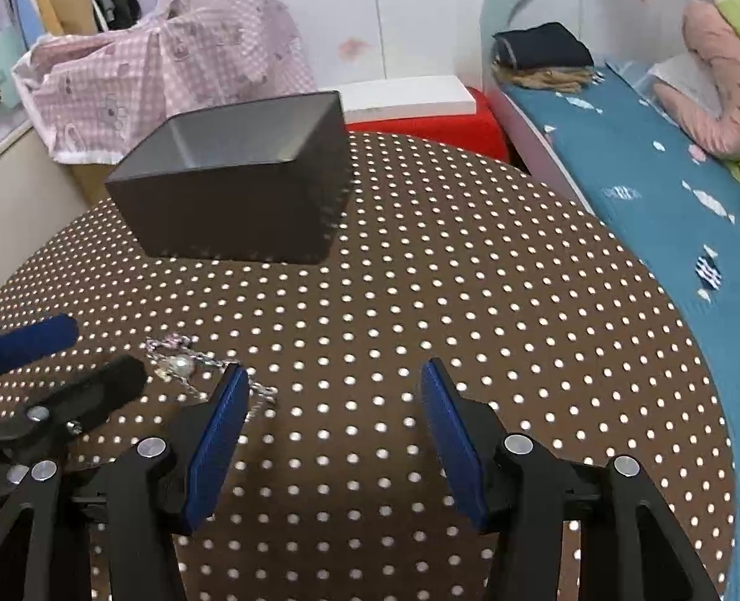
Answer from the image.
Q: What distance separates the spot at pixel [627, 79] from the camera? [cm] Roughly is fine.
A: approximately 105 cm
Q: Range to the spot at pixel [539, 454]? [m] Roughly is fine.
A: approximately 0.07 m
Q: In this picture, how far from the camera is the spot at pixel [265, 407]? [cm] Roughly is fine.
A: approximately 16 cm
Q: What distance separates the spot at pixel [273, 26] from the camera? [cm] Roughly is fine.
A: approximately 92 cm
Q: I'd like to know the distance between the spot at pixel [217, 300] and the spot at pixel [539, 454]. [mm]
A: approximately 186 mm
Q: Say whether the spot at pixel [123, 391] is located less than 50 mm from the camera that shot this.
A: no
